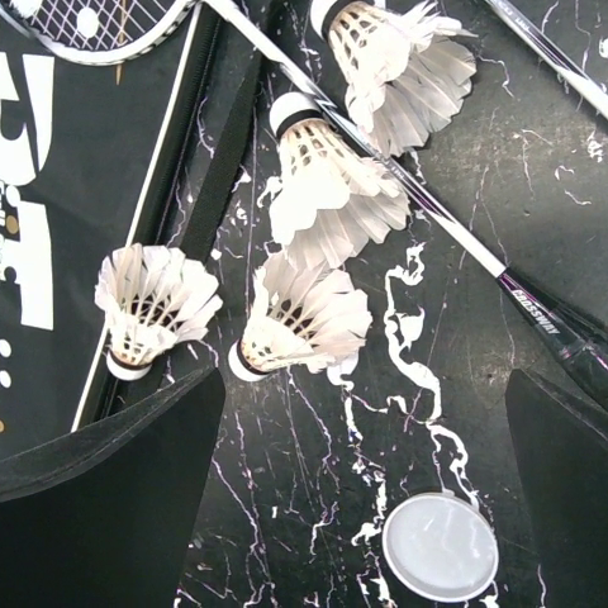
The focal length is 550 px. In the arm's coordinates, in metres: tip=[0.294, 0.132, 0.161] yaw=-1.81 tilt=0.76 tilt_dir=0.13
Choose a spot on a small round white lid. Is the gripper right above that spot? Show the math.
Small round white lid: pixel (441, 551)
Spot straight below the gripper: (457, 303)
Gap right in the picture ≈ -0.006 m
Gap up in the picture ≈ -0.145 m
Picture right, in the arm's axes = (cos(yaw), sin(yaw)) = (cos(-1.81), sin(-1.81)) = (-0.237, -0.972)
Picture up, in the arm's axes = (-sin(yaw), cos(yaw)) = (0.972, -0.237)
Move = gap right × picture right + gap up × picture up = -0.006 × (-0.237, -0.972) + (-0.145) × (0.972, -0.237) = (-0.140, 0.040) m
Target = tip + move = (0.294, 0.132) + (-0.140, 0.040) = (0.154, 0.172) m
Length of the move = √((-0.140)² + 0.040²) = 0.146 m
Lined up (within 0.02 m)? 0.146 ≥ 0.02, so no
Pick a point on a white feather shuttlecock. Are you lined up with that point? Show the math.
White feather shuttlecock: pixel (340, 203)
Spot straight below the gripper: (457, 303)
Gap right in the picture ≈ -0.041 m
Gap up in the picture ≈ 0.050 m
Picture right, in the arm's axes = (cos(yaw), sin(yaw)) = (cos(-1.81), sin(-1.81)) = (-0.237, -0.972)
Picture up, in the arm's axes = (-sin(yaw), cos(yaw)) = (0.972, -0.237)
Move = gap right × picture right + gap up × picture up = -0.041 × (-0.237, -0.972) + 0.050 × (0.972, -0.237) = (0.058, 0.028) m
Target = tip + move = (0.294, 0.132) + (0.058, 0.028) = (0.352, 0.160) m
Length of the move = √(0.058² + 0.028²) = 0.064 m
Lined up (within 0.02 m)? 0.064 ≥ 0.02, so no
